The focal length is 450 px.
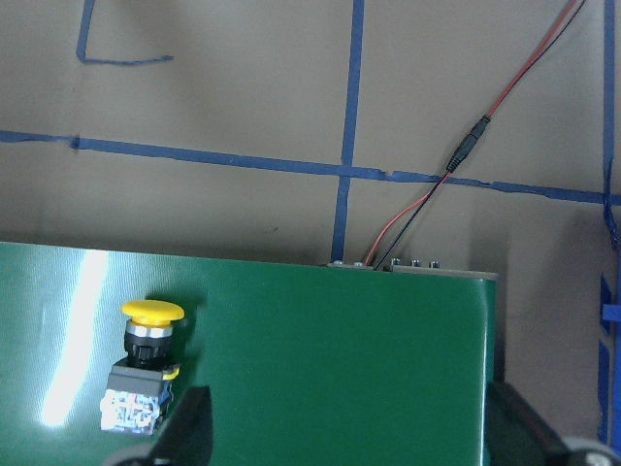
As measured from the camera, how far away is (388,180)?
39.7 centimetres

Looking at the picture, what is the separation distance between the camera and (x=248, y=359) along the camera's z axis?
310 mm

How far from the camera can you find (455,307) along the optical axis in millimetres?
318

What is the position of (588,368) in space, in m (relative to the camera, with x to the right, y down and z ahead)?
(0.238, 0.117, 0.388)

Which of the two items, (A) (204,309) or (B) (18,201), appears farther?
(B) (18,201)

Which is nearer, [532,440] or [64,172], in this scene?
[532,440]

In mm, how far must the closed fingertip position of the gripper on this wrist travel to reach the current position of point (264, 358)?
160

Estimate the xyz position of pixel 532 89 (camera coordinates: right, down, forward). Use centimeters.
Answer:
(20.0, -13.1, 41.1)

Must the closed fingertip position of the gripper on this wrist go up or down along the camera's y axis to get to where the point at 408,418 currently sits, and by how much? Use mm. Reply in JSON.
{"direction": "down", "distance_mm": 70}

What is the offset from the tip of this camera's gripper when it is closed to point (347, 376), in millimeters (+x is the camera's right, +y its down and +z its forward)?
(13, 41, 151)

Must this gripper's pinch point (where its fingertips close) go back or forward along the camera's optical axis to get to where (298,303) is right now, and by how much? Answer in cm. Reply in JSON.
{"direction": "forward", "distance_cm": 15.5}

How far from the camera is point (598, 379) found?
0.387 metres

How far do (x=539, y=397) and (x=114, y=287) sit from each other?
35.3 centimetres

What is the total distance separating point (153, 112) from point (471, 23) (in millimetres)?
298

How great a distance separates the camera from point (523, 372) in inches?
15.16

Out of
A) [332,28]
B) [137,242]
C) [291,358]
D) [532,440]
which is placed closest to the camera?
[532,440]

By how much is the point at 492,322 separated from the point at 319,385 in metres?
0.130

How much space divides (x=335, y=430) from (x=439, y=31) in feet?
1.150

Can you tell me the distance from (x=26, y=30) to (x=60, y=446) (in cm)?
34.8

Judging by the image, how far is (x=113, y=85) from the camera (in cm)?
39.6

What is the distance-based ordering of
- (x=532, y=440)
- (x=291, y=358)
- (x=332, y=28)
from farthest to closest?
(x=332, y=28), (x=291, y=358), (x=532, y=440)

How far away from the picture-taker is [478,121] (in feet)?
1.322

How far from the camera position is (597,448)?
1.246ft

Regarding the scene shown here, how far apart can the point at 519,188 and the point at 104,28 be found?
1.300 feet

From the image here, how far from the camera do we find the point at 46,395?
0.995ft

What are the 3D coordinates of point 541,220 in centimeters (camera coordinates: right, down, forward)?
(20.3, -1.1, 39.9)

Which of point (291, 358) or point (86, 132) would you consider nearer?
point (291, 358)
